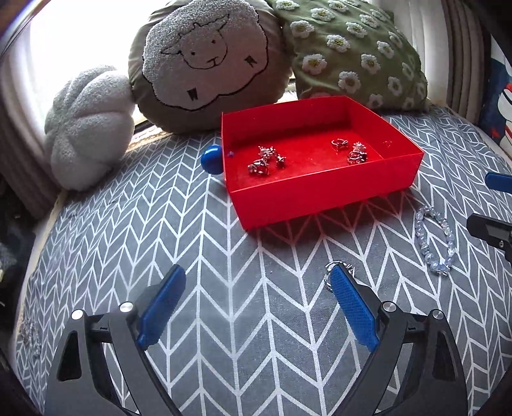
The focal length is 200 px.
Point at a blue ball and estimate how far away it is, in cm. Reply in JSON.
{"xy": [211, 158], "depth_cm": 20.8}
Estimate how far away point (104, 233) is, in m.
0.225
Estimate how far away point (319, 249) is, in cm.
15.9
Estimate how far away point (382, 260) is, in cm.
13.7
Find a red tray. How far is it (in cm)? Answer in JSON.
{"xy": [323, 198], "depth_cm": 16.8}
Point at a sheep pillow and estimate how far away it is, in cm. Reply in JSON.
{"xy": [205, 61], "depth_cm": 26.1}
